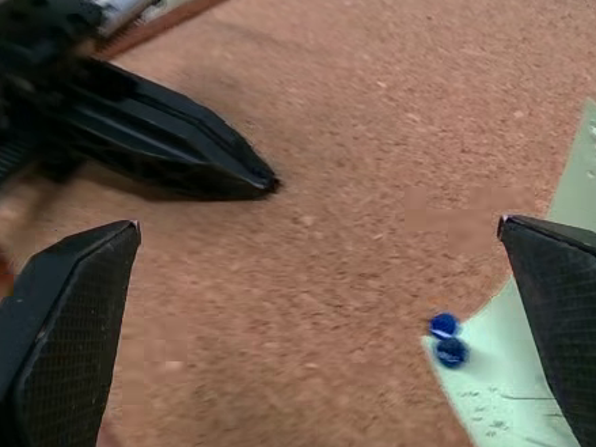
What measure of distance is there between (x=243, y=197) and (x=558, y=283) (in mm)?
110

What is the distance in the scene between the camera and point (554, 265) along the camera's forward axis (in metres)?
0.087

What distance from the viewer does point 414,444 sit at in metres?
0.118

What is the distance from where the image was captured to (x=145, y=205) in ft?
0.597

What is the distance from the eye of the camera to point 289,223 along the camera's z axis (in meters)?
0.167

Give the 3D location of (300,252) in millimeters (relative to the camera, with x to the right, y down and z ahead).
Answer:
(1, 8, 159)

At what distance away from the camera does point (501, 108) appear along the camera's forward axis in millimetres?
190

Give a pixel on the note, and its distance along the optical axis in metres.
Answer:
(505, 385), 0.124 metres

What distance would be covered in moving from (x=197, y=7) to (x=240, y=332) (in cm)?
20.4

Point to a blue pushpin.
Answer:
(447, 340)

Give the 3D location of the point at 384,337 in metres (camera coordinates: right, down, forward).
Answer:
(0.021, 0.028, 0.137)

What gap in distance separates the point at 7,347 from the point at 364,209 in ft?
0.394

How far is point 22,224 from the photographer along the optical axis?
0.185 meters

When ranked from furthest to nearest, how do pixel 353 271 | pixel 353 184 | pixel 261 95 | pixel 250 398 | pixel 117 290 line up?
pixel 261 95 → pixel 353 184 → pixel 353 271 → pixel 250 398 → pixel 117 290

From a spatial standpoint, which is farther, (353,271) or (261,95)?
(261,95)

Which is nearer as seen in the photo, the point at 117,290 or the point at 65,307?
the point at 65,307

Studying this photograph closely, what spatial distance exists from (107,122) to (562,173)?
14.2cm

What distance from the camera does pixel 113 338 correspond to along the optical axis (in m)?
0.086

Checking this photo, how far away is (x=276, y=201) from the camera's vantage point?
174 mm
